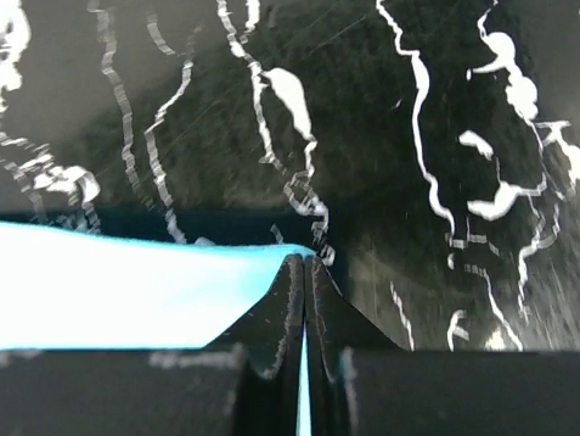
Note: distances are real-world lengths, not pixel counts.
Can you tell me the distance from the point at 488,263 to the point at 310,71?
0.089 meters

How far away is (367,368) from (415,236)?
137mm

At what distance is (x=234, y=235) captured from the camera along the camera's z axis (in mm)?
187

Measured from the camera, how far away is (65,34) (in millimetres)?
188

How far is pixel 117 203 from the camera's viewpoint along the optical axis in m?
0.200

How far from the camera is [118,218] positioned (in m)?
0.202

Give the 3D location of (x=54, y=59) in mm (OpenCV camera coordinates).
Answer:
(-95, -64, 192)

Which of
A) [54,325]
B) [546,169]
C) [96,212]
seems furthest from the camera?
[54,325]

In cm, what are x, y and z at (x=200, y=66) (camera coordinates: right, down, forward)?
(-3.3, -5.5, 17.4)

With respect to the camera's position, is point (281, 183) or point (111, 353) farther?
point (281, 183)

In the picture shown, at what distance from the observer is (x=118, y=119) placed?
0.190m

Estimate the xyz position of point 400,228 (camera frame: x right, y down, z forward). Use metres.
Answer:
(0.039, 0.004, 0.166)

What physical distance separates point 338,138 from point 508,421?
14.0cm

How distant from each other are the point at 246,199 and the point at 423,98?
74 millimetres

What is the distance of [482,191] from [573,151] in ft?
0.097

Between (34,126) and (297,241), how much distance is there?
123mm

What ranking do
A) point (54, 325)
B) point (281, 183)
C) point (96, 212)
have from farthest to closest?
1. point (54, 325)
2. point (96, 212)
3. point (281, 183)

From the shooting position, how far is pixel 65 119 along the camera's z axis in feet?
0.650

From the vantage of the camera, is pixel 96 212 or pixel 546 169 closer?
pixel 546 169

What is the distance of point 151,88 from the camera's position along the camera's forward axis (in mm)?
182

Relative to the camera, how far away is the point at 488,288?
0.161 meters

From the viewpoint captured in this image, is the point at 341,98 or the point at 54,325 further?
the point at 54,325

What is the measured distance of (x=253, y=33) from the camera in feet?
0.541
